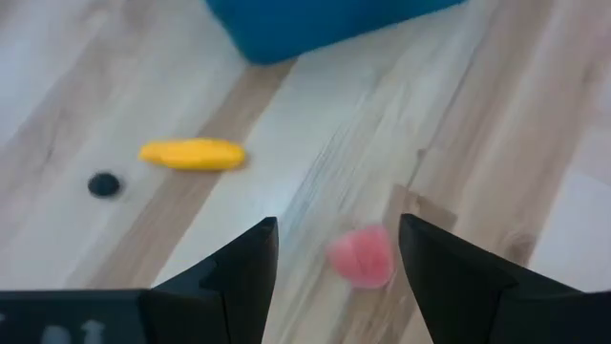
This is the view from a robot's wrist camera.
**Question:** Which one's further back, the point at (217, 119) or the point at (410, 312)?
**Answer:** The point at (217, 119).

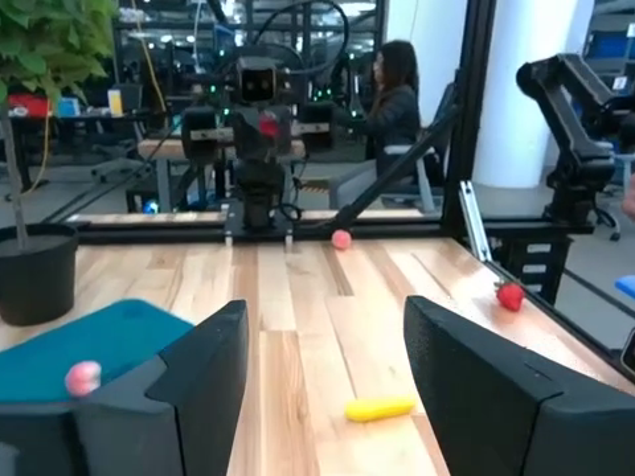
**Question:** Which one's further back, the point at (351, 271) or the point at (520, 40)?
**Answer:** The point at (520, 40).

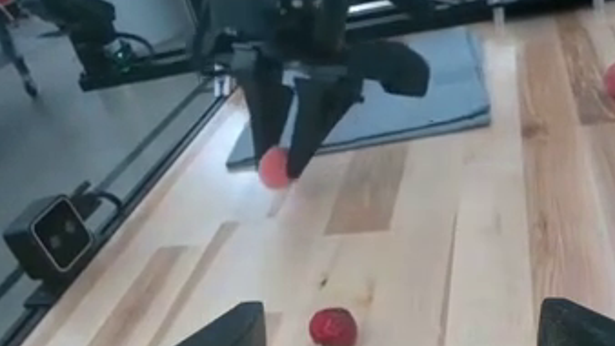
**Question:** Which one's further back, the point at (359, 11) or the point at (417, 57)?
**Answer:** The point at (359, 11).

